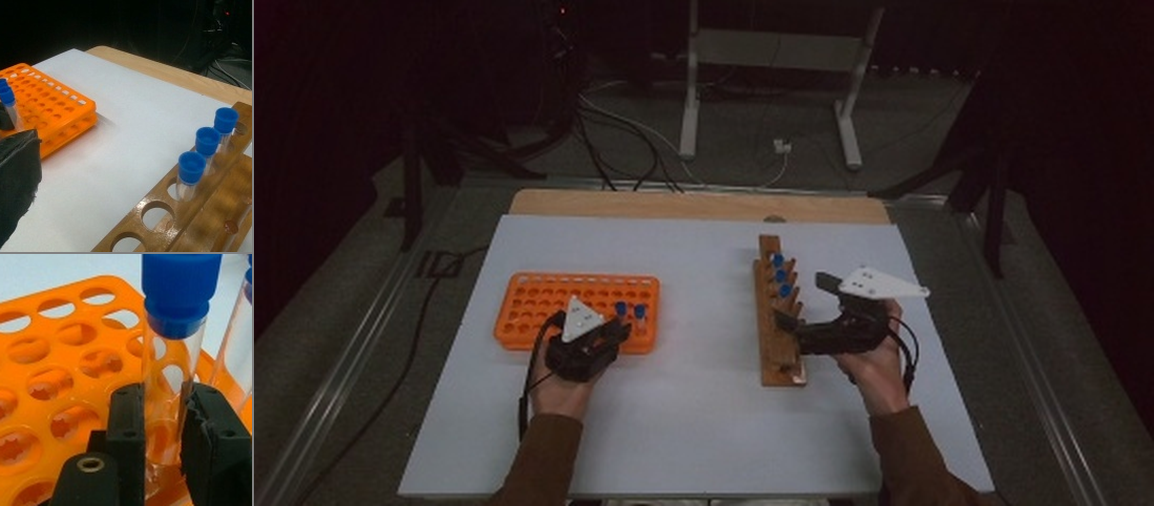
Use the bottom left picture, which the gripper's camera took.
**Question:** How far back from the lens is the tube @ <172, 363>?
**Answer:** Its depth is about 0.069 m.

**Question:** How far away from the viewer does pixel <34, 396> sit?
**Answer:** 0.130 m or so.

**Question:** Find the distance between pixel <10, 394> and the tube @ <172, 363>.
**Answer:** Close to 0.080 m.

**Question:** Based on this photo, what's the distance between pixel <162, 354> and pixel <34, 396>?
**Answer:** They're about 0.076 m apart.

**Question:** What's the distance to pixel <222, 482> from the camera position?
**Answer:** Maybe 0.072 m.

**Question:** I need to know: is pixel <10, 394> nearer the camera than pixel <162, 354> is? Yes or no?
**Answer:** No

